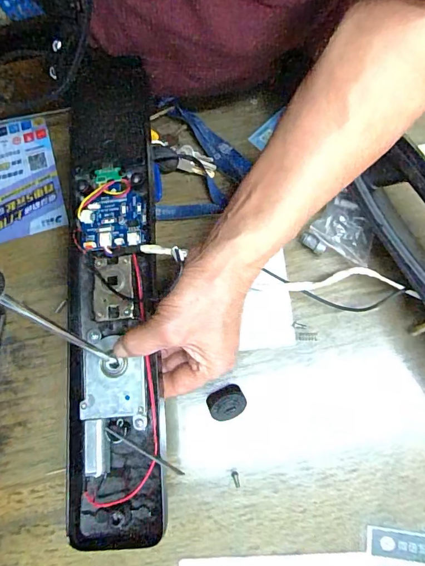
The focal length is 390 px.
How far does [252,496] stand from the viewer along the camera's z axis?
14.19 inches

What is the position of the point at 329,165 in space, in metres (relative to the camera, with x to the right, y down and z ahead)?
(0.077, -0.078, 0.261)

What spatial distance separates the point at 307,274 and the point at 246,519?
235 millimetres

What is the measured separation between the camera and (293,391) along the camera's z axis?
38.1 cm

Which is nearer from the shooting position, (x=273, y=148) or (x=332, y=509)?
(x=273, y=148)

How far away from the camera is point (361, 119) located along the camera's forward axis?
25.2 centimetres

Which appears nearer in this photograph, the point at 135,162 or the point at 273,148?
the point at 273,148

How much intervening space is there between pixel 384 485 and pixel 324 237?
0.774ft

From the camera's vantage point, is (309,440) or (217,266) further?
(309,440)

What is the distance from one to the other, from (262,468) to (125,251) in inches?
9.24

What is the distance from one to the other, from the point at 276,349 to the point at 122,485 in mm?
179

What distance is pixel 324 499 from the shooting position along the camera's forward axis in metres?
0.36

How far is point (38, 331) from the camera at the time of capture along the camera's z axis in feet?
1.29

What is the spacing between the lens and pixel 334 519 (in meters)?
0.36

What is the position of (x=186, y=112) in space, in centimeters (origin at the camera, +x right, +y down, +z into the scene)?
(-2.8, -18.3, 42.3)

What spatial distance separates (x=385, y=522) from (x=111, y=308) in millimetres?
311

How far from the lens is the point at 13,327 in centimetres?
39.3

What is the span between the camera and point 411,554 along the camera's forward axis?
350 mm

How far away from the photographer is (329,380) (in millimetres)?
381

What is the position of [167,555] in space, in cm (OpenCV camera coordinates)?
(-4.0, 24.3, 35.2)

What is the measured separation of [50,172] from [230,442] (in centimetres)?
33.6
